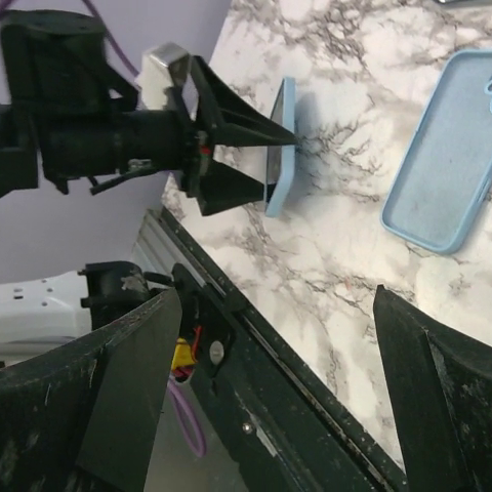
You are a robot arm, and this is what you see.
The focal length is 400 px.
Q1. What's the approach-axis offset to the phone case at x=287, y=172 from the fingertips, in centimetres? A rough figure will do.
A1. ~23 cm.

